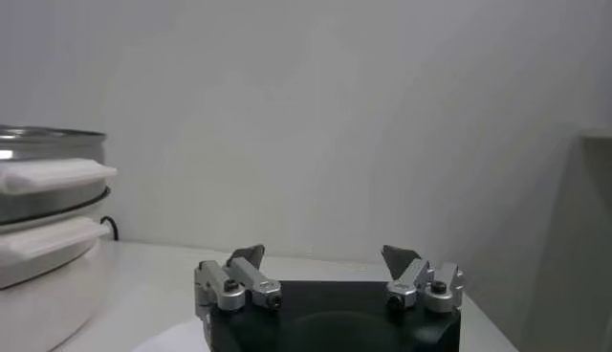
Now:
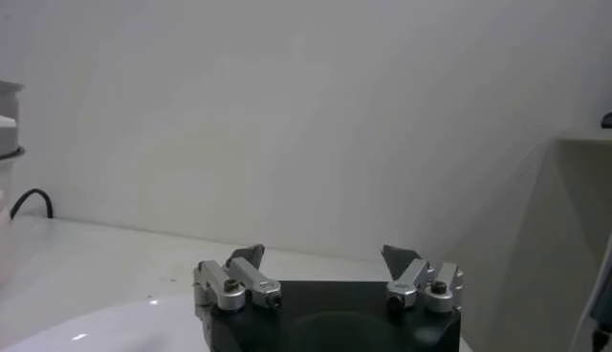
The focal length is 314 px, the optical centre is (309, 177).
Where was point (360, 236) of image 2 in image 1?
[393, 241]
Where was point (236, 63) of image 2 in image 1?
[271, 92]
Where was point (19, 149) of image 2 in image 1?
[106, 190]
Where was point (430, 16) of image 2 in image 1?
[446, 34]
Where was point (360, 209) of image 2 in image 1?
[392, 215]
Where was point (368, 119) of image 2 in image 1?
[394, 132]
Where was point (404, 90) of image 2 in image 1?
[425, 103]
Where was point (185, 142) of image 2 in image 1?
[229, 165]
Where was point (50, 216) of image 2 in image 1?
[116, 239]
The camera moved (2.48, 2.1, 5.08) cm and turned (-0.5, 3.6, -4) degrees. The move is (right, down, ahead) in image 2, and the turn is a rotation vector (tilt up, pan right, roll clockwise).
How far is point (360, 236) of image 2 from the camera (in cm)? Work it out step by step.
In image 1: (393, 241)
Lens distortion: small
Corrected for the turn = (393, 241) rotated by (0.5, -3.6, 4) degrees = (368, 242)
Disparity in x = 368 - 360 = 8 px, too small to triangulate
Estimated depth ≈ 55.6 cm
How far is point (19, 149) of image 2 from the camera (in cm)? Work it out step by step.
In image 1: (106, 190)
Lens distortion: small
Corrected for the turn = (106, 190) rotated by (0.5, -3.6, 4) degrees = (76, 172)
Disparity in x = 76 - 19 = 57 px
Pixels from centre = 76 - 309 = -233 px
Depth = (focal length * move right - pixels from centre * move ahead) / disparity = (314 * 2.48 - (-233) * 5.08) / 57 = (778.72 - (-1183.64)) / 57 = 1962.36 / 57 = 34.4 cm
